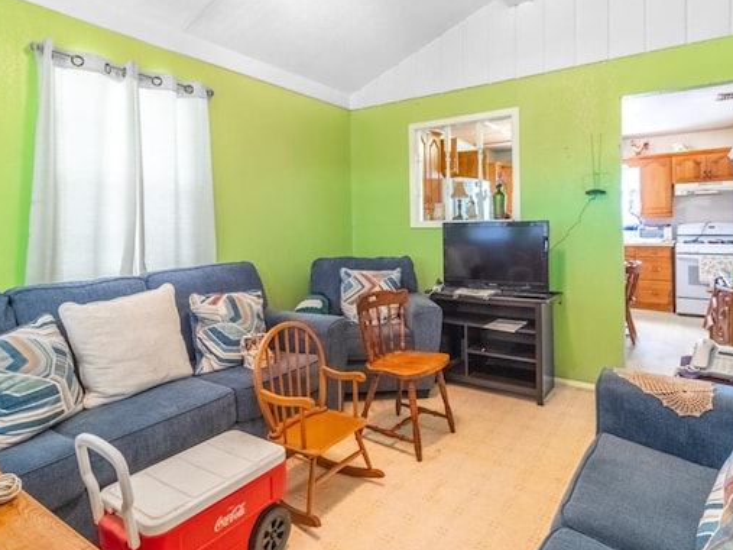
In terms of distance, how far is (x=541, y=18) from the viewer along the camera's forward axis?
11.1 ft

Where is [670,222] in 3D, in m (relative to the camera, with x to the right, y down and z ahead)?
(4.49, -0.78, 6.61)

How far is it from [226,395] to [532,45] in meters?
3.29

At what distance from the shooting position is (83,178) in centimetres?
251

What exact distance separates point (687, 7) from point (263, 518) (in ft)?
12.5

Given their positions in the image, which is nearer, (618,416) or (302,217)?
(618,416)

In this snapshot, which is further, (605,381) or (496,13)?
(496,13)

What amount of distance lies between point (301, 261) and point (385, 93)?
1777 mm

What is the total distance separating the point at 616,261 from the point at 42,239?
3.62m

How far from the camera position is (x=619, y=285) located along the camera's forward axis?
3315mm

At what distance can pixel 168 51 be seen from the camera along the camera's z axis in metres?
2.94

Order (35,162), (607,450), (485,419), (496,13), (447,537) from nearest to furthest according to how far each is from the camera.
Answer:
(607,450) → (447,537) → (35,162) → (485,419) → (496,13)

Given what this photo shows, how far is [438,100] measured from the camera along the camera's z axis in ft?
13.0

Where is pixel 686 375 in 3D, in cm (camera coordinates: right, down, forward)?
(137, 43, 192)

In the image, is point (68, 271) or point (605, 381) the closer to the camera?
point (605, 381)

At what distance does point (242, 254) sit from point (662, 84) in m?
3.19

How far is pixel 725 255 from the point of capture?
18.8ft

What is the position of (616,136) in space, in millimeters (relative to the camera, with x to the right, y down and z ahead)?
(1800, -995, 3211)

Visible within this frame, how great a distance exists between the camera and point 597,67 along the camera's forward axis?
3.22 meters

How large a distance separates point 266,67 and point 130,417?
2.77 meters

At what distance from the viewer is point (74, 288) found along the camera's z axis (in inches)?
91.6

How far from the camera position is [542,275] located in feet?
10.9

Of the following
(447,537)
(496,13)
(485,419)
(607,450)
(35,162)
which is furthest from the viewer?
(496,13)
